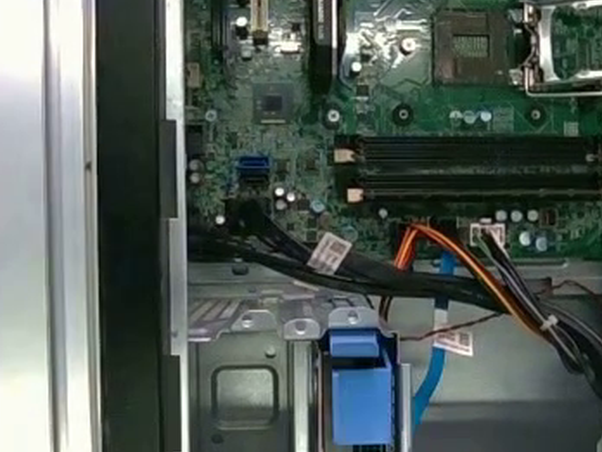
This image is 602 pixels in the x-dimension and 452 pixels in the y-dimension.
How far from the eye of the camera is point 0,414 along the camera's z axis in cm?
39.0

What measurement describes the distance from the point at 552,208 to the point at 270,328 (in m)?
0.21

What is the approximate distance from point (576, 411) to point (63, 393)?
0.977 feet

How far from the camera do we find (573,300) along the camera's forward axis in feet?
1.27

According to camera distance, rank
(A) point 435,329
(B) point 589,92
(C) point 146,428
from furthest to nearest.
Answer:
(B) point 589,92 → (A) point 435,329 → (C) point 146,428

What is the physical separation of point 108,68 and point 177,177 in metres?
0.04

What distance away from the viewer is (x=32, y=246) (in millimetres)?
392

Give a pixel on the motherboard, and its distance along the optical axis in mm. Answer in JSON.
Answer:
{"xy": [436, 23], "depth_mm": 378}

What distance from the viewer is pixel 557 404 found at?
397 mm

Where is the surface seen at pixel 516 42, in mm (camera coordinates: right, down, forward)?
(120, -102, 380)

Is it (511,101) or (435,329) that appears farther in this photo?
(511,101)

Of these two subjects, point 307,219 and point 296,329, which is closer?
point 296,329

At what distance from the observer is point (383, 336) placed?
24.3cm

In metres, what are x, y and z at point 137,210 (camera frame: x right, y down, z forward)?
(-0.051, -0.005, 0.218)

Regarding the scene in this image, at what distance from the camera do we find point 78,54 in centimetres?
39.4

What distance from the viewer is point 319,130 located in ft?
1.24

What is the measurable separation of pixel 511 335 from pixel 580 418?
2.55 inches

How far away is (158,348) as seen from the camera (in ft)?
0.72
